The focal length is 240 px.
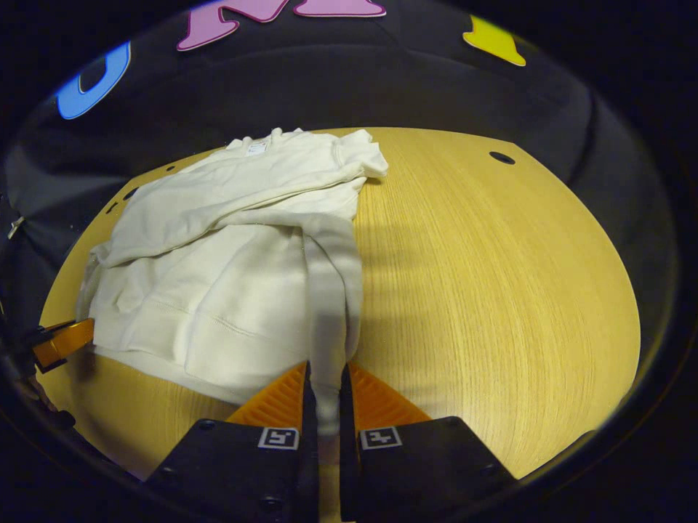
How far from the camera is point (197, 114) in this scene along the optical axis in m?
0.324

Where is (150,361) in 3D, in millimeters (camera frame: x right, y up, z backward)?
(-167, -99, -128)

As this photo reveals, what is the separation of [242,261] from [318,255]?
70 mm

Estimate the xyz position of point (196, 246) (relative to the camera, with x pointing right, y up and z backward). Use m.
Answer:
(-0.166, 0.020, -0.217)

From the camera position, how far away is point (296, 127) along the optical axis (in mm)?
433

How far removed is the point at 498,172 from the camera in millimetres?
314

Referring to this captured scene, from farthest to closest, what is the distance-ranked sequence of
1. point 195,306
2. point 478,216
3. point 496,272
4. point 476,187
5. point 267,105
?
1. point 267,105
2. point 476,187
3. point 478,216
4. point 496,272
5. point 195,306

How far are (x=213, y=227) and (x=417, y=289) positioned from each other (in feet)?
0.731

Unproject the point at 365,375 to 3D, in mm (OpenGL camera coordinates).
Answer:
(12, -77, -124)

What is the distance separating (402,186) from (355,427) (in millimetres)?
289

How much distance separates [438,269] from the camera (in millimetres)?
200

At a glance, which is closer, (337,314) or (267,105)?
(337,314)

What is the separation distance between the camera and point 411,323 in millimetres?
169

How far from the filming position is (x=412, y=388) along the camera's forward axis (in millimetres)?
137

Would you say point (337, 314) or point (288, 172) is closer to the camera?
point (337, 314)

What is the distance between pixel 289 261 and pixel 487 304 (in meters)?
0.180

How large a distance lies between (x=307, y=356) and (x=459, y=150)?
0.452m

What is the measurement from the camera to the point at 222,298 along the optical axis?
0.557 ft

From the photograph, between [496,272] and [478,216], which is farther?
[478,216]

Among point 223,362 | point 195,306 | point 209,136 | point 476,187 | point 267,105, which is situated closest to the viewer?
point 223,362

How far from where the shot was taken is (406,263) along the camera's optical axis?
0.206 metres

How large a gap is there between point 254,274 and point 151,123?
1.742 feet

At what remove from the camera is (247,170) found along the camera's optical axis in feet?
1.015
